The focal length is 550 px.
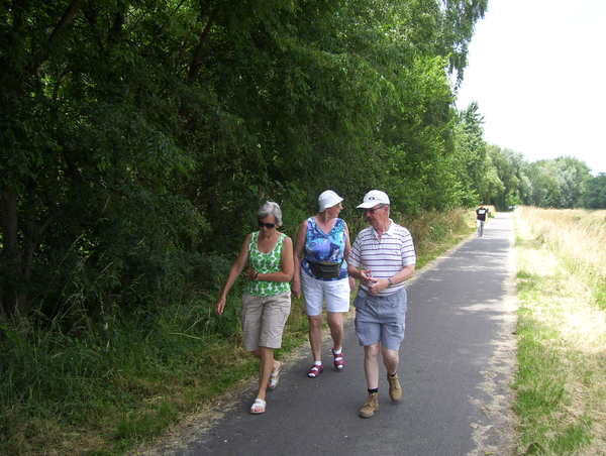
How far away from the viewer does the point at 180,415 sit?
4.49 m

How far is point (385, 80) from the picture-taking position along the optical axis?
8.33 metres

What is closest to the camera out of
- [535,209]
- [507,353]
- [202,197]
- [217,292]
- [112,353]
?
[112,353]

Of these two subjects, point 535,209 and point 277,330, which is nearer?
point 277,330

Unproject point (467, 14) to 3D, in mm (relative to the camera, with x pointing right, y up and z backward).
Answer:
(7590, 9878, -25594)

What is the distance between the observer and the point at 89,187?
5.82m

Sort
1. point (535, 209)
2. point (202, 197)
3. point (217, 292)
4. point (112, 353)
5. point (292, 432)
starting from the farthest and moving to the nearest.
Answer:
1. point (535, 209)
2. point (202, 197)
3. point (217, 292)
4. point (112, 353)
5. point (292, 432)

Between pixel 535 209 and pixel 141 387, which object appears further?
pixel 535 209

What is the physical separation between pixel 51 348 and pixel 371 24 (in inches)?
390

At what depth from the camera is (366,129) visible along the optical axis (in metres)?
9.63

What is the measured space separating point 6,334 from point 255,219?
4.93 m

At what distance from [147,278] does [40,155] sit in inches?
82.6

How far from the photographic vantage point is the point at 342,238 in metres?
5.39

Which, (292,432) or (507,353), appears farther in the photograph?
(507,353)

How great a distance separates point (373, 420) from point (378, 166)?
32.3 feet

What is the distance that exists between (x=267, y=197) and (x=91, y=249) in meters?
3.81

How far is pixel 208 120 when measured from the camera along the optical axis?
7078 mm

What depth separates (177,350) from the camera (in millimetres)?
5871

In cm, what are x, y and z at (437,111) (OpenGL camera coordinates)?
(500, 433, -2053)

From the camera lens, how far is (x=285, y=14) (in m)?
8.39

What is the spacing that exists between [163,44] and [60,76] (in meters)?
2.37

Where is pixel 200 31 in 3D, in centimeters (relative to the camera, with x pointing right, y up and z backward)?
(-154, 296, -834)

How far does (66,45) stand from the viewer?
569cm
